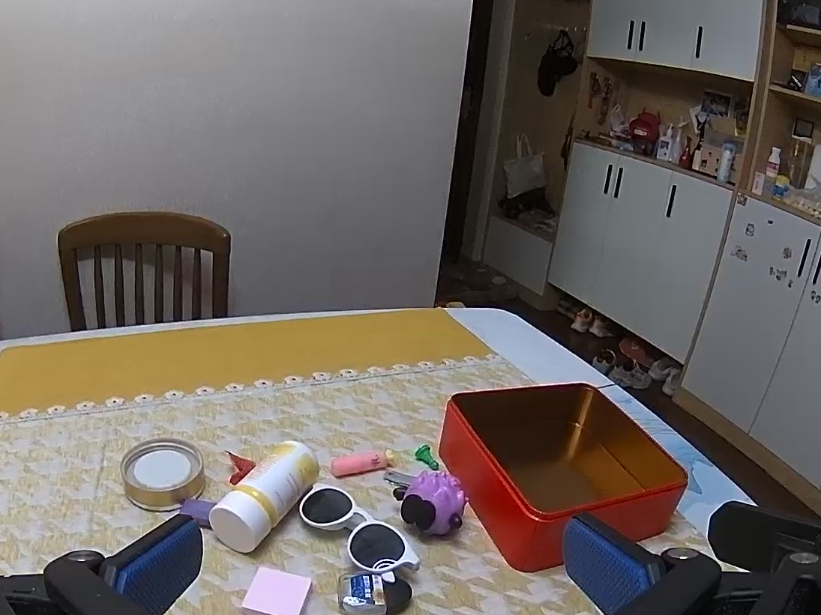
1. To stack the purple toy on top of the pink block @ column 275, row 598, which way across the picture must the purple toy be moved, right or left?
Left
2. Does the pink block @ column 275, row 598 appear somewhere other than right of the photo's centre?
Yes
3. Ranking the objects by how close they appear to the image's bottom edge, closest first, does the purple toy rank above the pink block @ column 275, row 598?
No
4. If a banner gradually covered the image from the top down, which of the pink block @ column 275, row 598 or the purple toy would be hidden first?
The purple toy
